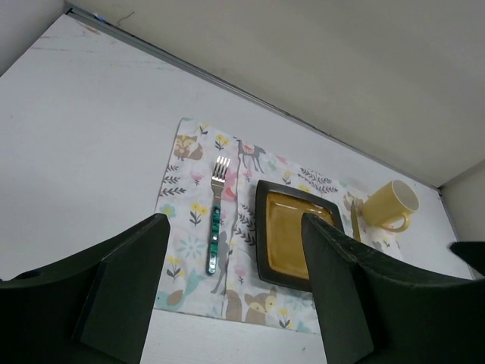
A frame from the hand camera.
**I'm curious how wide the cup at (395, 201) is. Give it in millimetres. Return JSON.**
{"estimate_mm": 110}

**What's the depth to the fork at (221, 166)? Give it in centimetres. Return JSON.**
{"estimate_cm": 55.2}

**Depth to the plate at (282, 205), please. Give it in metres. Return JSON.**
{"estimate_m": 0.566}

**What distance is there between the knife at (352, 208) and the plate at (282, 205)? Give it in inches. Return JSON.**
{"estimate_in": 8.2}

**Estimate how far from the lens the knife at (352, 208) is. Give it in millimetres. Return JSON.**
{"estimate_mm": 676}

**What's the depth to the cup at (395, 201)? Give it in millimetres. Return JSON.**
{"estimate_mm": 606}

